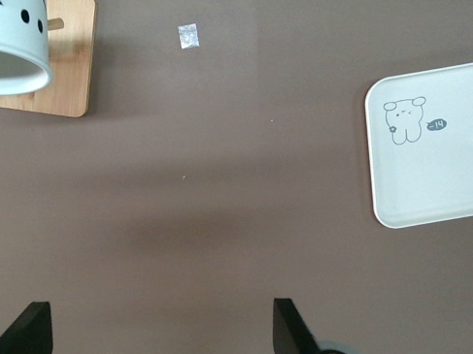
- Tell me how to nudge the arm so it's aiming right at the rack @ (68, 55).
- left by 5.9 in; up by 7.0 in
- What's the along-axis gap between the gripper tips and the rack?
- 13.7 in
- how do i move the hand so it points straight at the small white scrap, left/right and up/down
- right by 0.3 in; up by 8.0 in
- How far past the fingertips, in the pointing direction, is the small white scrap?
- 14.1 in
